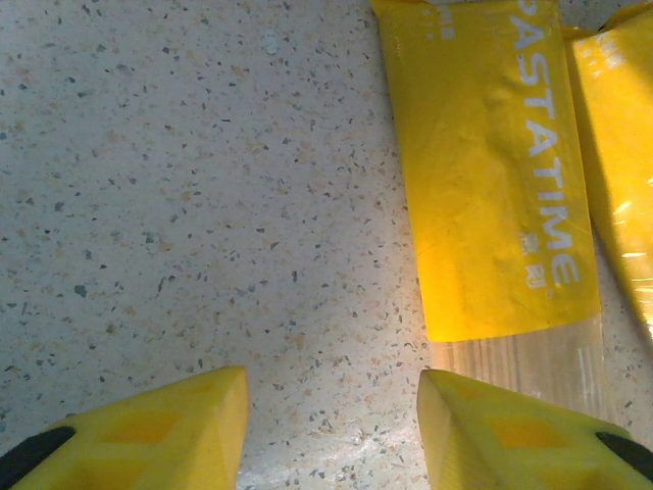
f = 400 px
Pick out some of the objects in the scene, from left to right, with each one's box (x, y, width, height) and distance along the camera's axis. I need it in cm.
1. yellow pasta package: [372, 0, 228, 341], 15.9 cm
2. yellow pasta package: [570, 4, 83, 326], 18.3 cm

